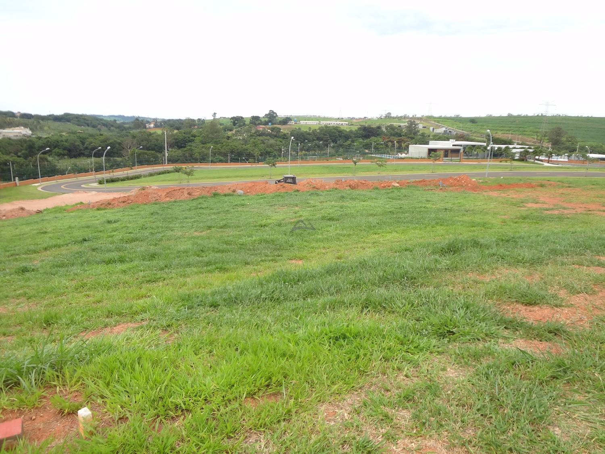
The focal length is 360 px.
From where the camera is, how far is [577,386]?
2.47 meters

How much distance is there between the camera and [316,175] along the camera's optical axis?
161ft

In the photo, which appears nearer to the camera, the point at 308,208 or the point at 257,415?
the point at 257,415

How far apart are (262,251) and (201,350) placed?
6.05 m

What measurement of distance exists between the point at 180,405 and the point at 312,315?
70.9 inches

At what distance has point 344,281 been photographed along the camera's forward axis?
5.08m

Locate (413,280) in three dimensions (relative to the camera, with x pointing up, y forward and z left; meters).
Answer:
(-0.73, 4.93, -1.51)

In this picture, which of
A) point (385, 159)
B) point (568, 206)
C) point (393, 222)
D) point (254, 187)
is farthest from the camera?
point (385, 159)

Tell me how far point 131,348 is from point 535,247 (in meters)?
6.94

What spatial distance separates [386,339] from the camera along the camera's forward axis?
122 inches

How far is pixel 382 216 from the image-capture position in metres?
13.7

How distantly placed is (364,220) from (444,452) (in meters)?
11.1

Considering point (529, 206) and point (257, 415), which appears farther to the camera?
point (529, 206)

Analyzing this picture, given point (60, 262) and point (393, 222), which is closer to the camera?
point (60, 262)

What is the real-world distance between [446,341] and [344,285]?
1.92 meters

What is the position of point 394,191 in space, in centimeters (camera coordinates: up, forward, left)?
(225, 2294, -585)

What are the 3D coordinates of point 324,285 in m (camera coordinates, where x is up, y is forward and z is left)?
(-0.81, 4.99, -0.31)

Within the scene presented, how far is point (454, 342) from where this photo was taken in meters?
3.12

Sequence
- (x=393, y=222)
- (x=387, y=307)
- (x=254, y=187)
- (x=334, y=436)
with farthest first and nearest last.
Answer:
1. (x=254, y=187)
2. (x=393, y=222)
3. (x=387, y=307)
4. (x=334, y=436)

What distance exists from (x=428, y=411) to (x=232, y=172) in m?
56.4

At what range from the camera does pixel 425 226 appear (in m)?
11.6

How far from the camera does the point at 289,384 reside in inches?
99.2

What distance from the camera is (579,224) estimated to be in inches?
455
